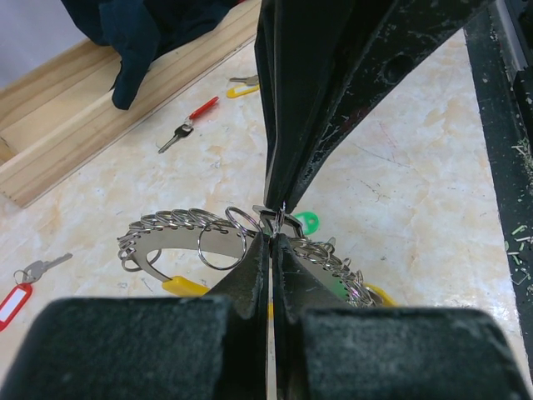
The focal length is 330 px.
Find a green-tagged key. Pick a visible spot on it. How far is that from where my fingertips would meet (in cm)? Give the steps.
Where the fingertips would meet: at (272, 242), depth ~ 14.9 cm
Green-tagged key: at (308, 218), depth ~ 29.2 cm
Forward = object depth - fingertip depth = 29.2 - 14.9 = 14.3 cm
Right of the fingertips ~ 3.3 cm
Down from the fingertips ~ -0.3 cm
Straight-line distance = sqrt(forward**2 + right**2 + down**2) = sqrt(14.3**2 + 3.3**2 + (-0.3)**2) = 14.7 cm
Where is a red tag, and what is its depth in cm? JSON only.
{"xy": [12, 304], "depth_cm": 31.0}
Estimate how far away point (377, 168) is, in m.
0.308
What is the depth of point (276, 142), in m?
0.118
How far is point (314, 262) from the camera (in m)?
0.161
